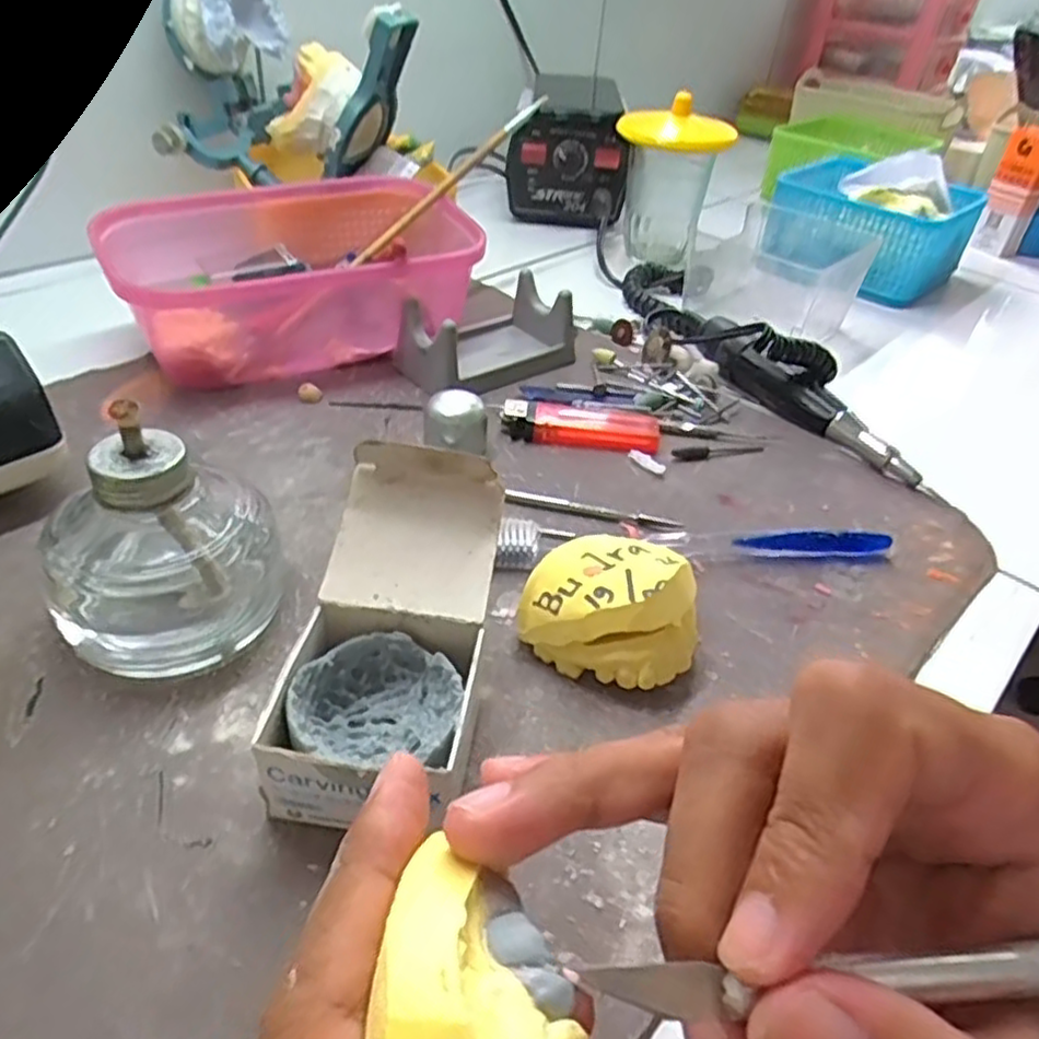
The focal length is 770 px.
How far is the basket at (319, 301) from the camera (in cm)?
43.3
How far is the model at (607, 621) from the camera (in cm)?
27.5
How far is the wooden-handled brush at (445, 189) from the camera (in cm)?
47.1
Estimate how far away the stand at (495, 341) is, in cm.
43.4
